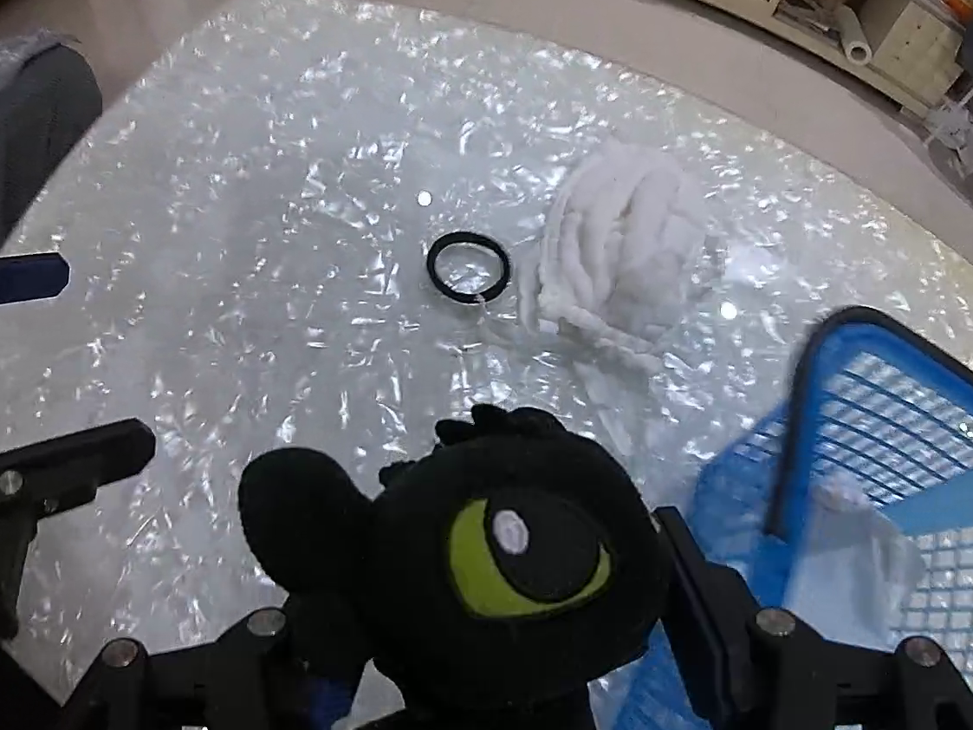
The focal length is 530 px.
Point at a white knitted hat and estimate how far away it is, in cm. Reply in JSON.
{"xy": [623, 234], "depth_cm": 28.4}
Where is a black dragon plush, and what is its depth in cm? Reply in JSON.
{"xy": [510, 563], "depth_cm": 8.0}
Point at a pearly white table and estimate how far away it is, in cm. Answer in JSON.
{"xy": [311, 156], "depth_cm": 30.6}
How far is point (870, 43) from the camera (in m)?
1.102
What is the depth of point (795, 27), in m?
1.135
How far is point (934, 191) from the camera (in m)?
1.118
